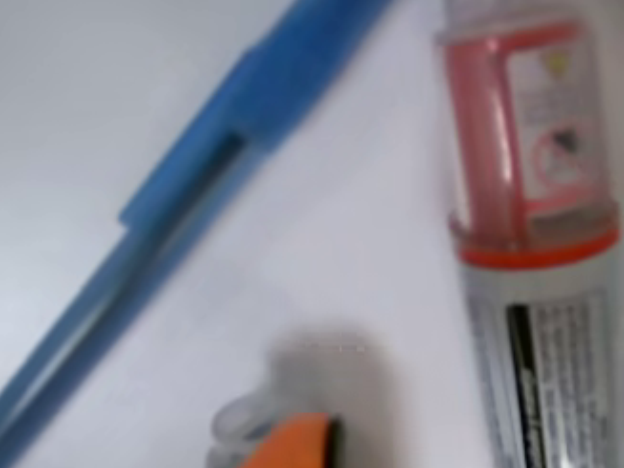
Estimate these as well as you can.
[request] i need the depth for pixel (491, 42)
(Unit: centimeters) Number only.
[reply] 7.0
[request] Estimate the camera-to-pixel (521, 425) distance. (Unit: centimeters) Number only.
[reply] 8.2
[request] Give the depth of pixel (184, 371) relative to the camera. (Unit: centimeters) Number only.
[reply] 10.6
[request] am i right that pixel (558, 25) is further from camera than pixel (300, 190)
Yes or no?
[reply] no
